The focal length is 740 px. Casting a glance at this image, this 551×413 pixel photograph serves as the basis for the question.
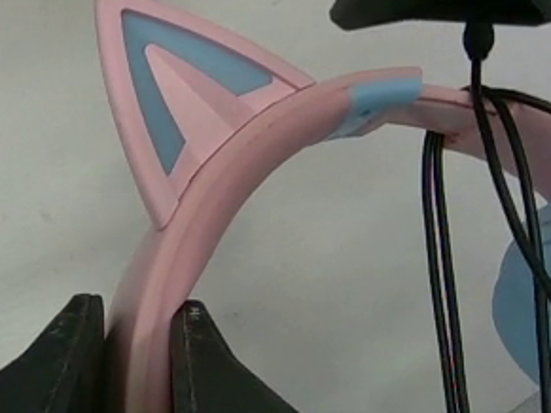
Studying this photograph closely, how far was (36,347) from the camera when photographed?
0.11 metres

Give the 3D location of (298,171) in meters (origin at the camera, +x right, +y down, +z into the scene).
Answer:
(0.011, -0.019, 0.425)

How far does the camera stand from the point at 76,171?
1.263ft

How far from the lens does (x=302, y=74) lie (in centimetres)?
17.0

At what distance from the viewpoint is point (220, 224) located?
5.72 inches

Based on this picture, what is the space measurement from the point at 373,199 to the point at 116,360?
31.6 cm

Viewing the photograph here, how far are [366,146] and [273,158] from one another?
29.3cm

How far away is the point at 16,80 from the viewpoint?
0.40 m

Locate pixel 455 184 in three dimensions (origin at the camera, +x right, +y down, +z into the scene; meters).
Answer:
(0.103, -0.012, 0.452)

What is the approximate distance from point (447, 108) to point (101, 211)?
0.747 feet

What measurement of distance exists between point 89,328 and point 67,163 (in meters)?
0.28

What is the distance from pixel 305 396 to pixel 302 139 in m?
0.24

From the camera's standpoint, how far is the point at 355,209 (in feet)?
1.40

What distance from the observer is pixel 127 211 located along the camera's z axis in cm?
38.5

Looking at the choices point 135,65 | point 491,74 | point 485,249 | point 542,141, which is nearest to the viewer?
point 135,65

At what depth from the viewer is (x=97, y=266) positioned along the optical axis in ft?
1.21

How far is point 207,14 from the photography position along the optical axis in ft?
1.48

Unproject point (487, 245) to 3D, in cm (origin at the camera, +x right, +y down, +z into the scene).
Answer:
(11.9, 2.3, 44.2)

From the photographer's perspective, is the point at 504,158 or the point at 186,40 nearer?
the point at 186,40

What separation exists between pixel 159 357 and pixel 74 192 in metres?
0.27

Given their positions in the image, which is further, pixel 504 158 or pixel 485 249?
pixel 485 249

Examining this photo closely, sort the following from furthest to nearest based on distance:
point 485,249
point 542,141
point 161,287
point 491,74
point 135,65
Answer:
point 491,74
point 485,249
point 542,141
point 135,65
point 161,287

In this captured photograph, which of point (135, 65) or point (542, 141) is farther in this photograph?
point (542, 141)
